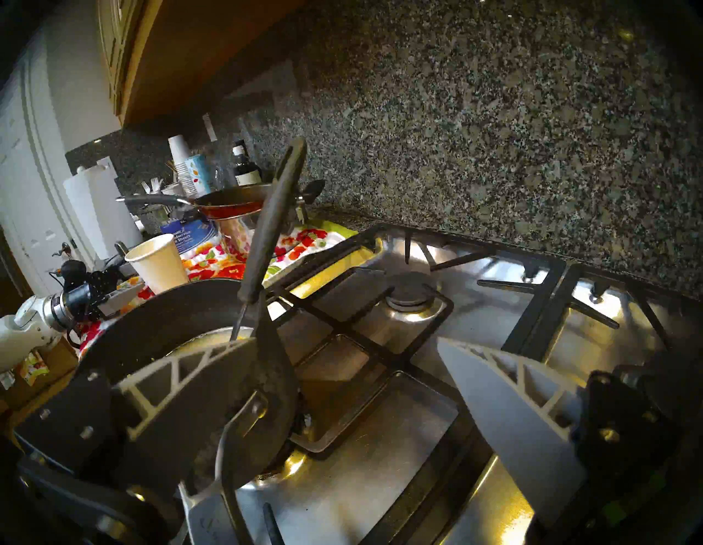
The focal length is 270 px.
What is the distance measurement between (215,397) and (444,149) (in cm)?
44.6

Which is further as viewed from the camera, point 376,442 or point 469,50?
point 469,50

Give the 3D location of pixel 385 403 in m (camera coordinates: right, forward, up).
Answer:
(0.033, 0.220, -0.114)

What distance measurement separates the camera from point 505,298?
287mm

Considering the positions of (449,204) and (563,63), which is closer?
(563,63)

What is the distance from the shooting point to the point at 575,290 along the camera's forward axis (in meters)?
0.281

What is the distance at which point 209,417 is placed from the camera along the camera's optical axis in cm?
7.3

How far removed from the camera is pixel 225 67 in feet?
2.388

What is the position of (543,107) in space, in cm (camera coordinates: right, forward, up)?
(24.2, 28.0, 20.0)

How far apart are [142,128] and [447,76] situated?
1.506 m

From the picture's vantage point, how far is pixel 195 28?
41.3 cm

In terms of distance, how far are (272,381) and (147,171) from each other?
1573 mm

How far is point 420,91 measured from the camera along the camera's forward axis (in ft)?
1.257

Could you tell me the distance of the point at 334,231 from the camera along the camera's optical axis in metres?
0.571

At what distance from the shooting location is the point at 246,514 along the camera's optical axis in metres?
0.165

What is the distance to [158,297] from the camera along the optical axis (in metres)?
0.220

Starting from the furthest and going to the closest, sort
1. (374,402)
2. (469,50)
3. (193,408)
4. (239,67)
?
1. (239,67)
2. (469,50)
3. (374,402)
4. (193,408)

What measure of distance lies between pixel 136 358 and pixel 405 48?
52.1 cm

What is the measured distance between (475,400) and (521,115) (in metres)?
0.377

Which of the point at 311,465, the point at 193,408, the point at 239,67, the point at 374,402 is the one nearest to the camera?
the point at 193,408

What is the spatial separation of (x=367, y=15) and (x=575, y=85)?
332 millimetres

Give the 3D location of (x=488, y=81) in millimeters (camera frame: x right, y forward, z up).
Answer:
(187, 310, 249)

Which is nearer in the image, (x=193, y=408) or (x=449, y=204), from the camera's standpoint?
(x=193, y=408)
